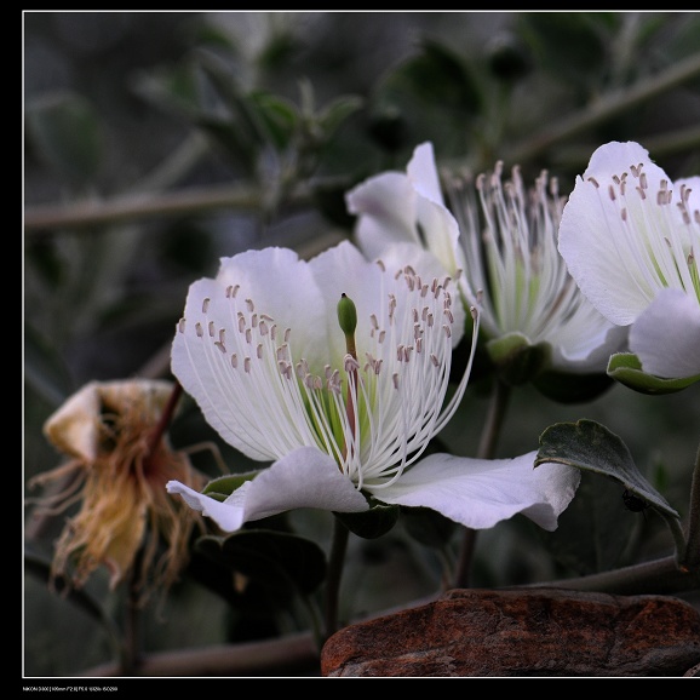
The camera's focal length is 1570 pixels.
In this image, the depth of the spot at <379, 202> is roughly 25.1 cm.
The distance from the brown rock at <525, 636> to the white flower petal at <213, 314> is 6.4 cm.
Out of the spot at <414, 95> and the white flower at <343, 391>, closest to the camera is the white flower at <343, 391>.
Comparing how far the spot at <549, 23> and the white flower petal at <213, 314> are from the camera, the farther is the spot at <549, 23>.
